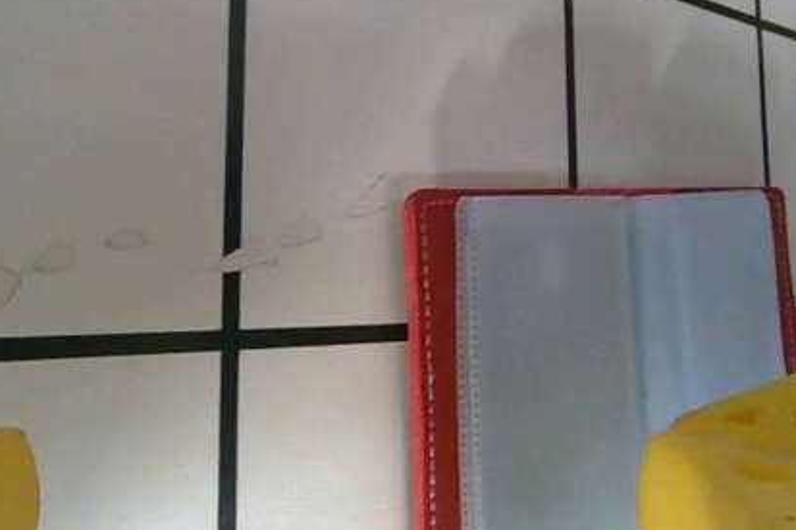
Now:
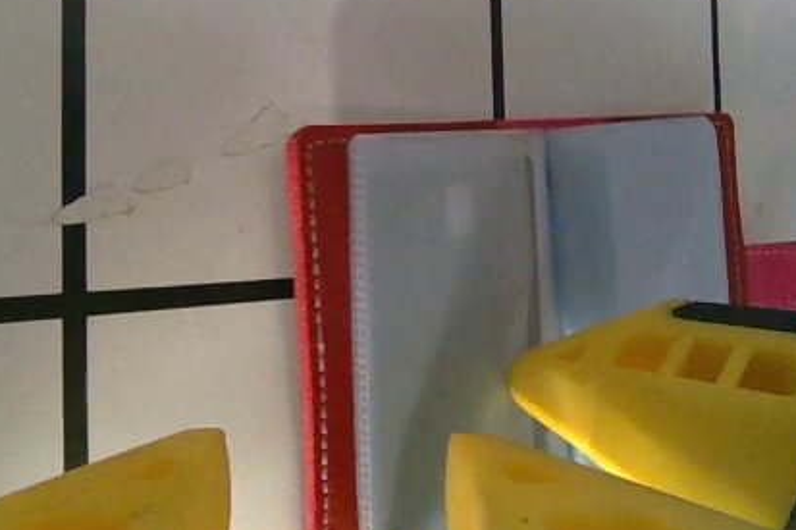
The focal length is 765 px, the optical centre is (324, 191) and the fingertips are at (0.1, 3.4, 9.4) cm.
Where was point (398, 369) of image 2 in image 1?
[498, 400]
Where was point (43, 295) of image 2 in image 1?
[206, 331]
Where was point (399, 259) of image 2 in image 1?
[497, 305]
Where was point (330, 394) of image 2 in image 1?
[437, 420]
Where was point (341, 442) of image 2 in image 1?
[447, 464]
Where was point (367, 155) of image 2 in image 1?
[471, 214]
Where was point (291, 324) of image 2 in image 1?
[404, 362]
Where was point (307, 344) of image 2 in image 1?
[419, 376]
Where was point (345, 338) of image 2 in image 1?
[451, 371]
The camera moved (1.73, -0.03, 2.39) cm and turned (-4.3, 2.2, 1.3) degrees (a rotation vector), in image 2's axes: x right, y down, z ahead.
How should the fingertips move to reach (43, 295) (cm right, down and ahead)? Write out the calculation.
Match in image 1: (206, 331)
Lens distortion: small
Corrected for the turn = (206, 331) rotated by (4.3, -2.2, -1.3) degrees = (180, 276)
Shift in x = 180 - 43 = 137 px
Pixels from centre = 180 - 324 = -144 px
Depth = (focal length · move right - pixels from centre · move ahead) / shift = (765 · 1.73 - (-144) · 2.39) / 137 = (1323.45 - (-344.16)) / 137 = 1667.61 / 137 = 12.2 cm
Right of the camera = (x - centre x) · depth / focal length = (43 - 324) · 12.2 / 765 = -4.5 cm
Down from the camera = (y - centre y) · depth / focal length = (295 - 191) · 12.2 / 765 = 1.7 cm
Offset = (right, down, depth) - fingertips = (-4.5, 1.7, 12.2) - (0.1, 3.4, 9.4) = (-4.6, -1.7, 2.8) cm
Between the fingers? no
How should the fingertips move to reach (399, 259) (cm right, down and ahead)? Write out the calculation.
Match in image 1: (497, 305)
Lens distortion: small
Corrected for the turn = (497, 305) rotated by (4.3, -2.2, -1.3) degrees = (467, 243)
Shift in x = 467 - 399 = 68 px
Pixels from centre = 467 - 324 = 143 px
Depth = (focal length · move right - pixels from centre · move ahead) / shift = (765 · 1.73 - 143 · 2.39) / 68 = (1323.45 - 341.77) / 68 = 981.68 / 68 = 14.4 cm
Right of the camera = (x - centre x) · depth / focal length = (399 - 324) · 14.4 / 765 = 1.4 cm
Down from the camera = (y - centre y) · depth / focal length = (259 - 191) · 14.4 / 765 = 1.3 cm
Offset = (right, down, depth) - fingertips = (1.4, 1.3, 14.4) - (0.1, 3.4, 9.4) = (1.3, -2.1, 5.0) cm
Between the fingers? no
